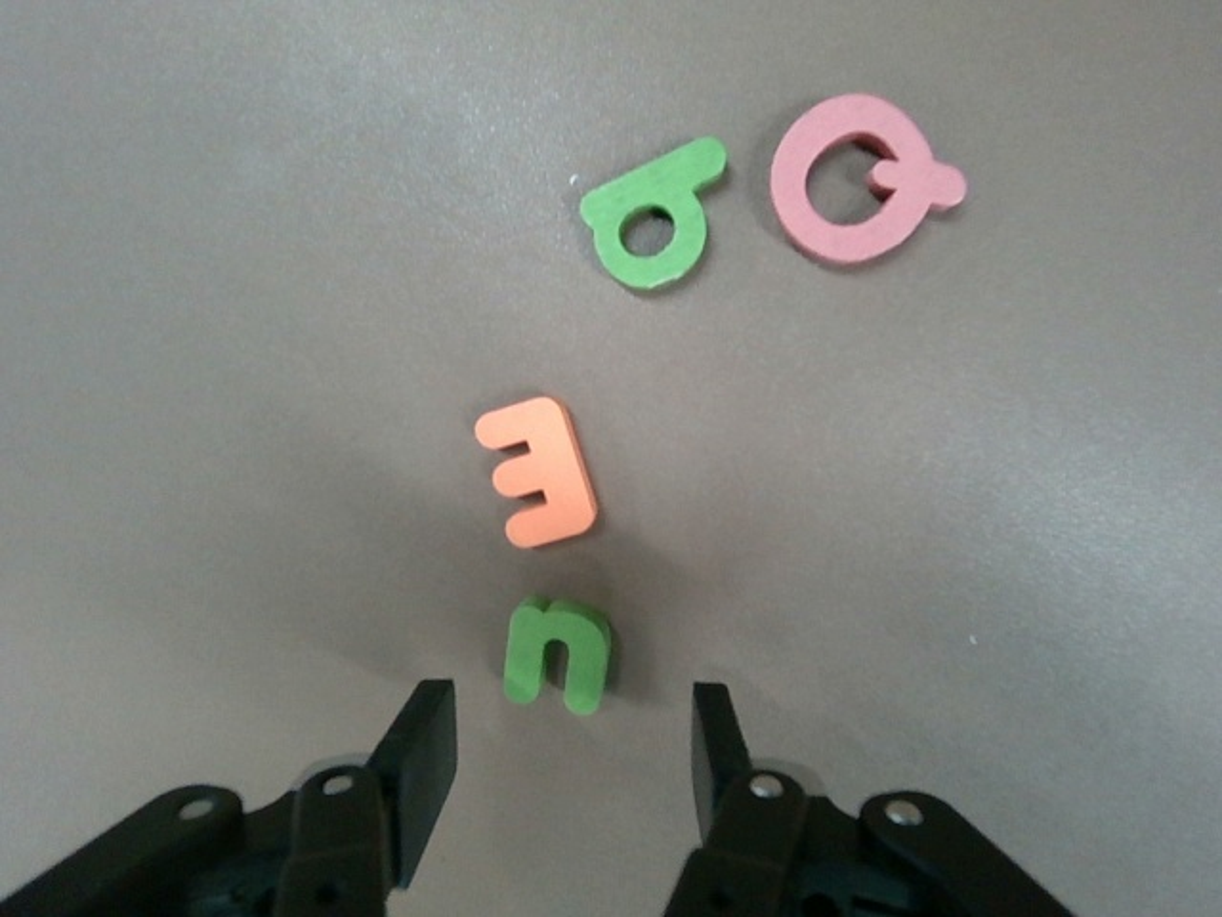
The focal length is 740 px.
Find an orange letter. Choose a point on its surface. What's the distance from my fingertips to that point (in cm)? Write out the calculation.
Where the fingertips would meet: pixel (570, 746), depth ≈ 16.4 cm
Orange letter: pixel (548, 469), depth ≈ 16.5 cm
Forward = object depth − fingertip depth = 16.5 − 16.4 = 0.1 cm
Right of the fingertips ≈ -0.5 cm
Down from the fingertips ≈ -6.2 cm
Total distance = √(forward² + right² + down²) = √(0.1² + (-0.5)² + (-6.2)²) = 6.2 cm
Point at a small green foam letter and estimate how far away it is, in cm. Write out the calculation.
Location: (663, 186)
Edge pixels: (643, 164), (692, 263)
Apparent span = √((692 − 643)² + (263 − 164)²) = 110 px
True span ≈ 2.3 cm
Distance = focal length × true span ÷ apparent span = 740 × 2.3 ÷ 110 = 15.5 cm
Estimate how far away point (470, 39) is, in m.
0.161
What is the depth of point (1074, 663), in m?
0.168
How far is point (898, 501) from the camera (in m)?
0.166
